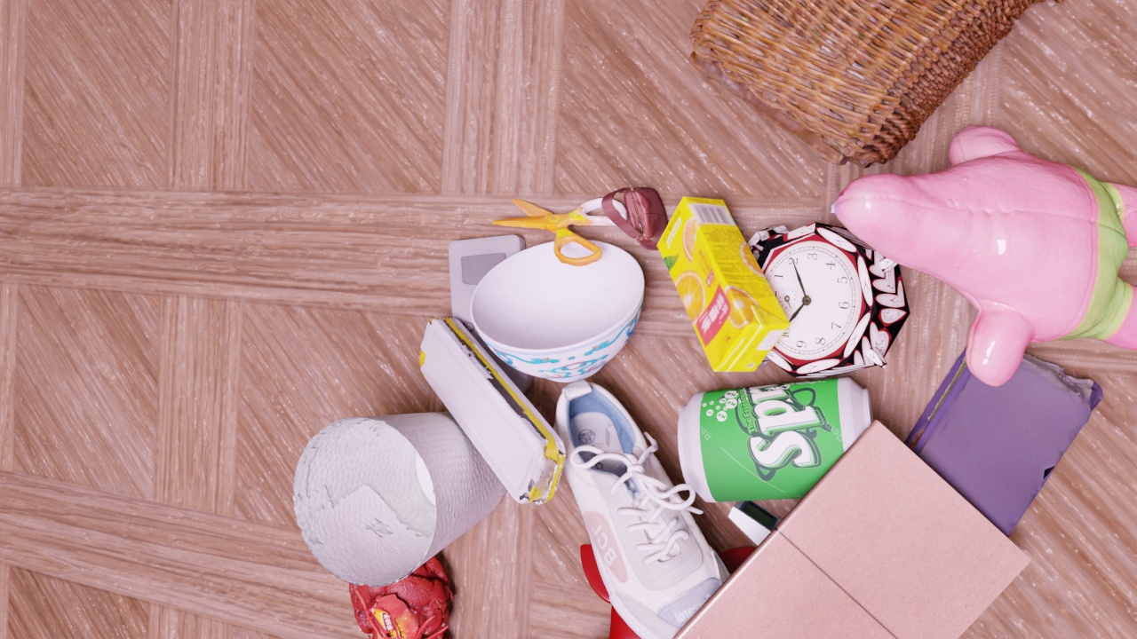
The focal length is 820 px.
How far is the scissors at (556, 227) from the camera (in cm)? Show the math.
Edge pixels: (492, 223), (615, 223)
Physical size parallel to the image plane ≈ 10.8 cm
Size in the image = 615 − 492 = 123 px
Distance from the camera = focal length × physical size / size in the image = 820 × 10.8 / 123 = 72.0 cm
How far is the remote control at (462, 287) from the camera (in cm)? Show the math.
Edge pixels: (512, 235), (521, 390)
Physical size parallel to the image plane ≈ 14.5 cm
Size in the image = √((521 − 512)² + (390 − 235)²) = 155 px
Distance from the camera = focal length × physical size / size in the image = 820 × 14.5 / 155 = 76.7 cm
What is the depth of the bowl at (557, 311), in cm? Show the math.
Edge pixels: (469, 309), (641, 309)
Physical size parallel to the image plane ≈ 14.5 cm
Size in the image = 641 − 469 = 172 px
Distance from the camera = focal length × physical size / size in the image = 820 × 14.5 / 172 = 69.1 cm
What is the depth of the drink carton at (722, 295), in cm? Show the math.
Edge pixels: (682, 198), (759, 366)
Physical size parallel to the image plane ≈ 14.2 cm
Size in the image = √((759 − 682)² + (366 − 198)²) = 185 px
Distance from the camera = focal length × physical size / size in the image = 820 × 14.2 / 185 = 62.9 cm
